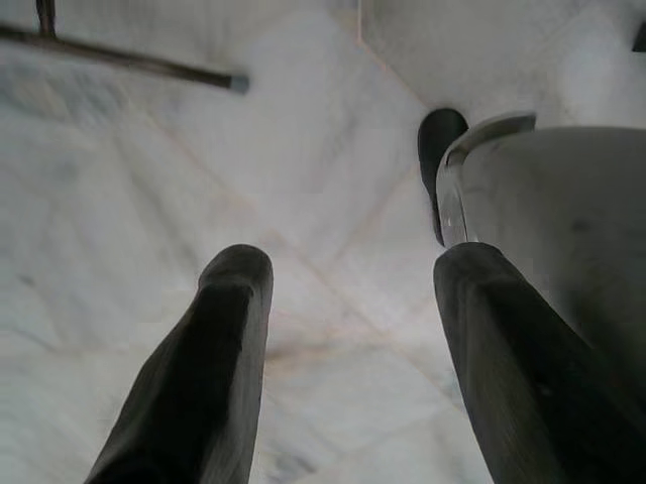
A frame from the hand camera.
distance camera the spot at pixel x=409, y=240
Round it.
Approx. 61 cm.
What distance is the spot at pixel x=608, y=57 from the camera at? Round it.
Approx. 50 cm.
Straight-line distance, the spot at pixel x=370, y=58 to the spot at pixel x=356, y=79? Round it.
Approx. 3 cm.
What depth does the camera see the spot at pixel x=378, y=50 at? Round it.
Approx. 54 cm.
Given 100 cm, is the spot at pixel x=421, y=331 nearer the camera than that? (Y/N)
Y.
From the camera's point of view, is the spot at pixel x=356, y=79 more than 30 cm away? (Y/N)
Y.
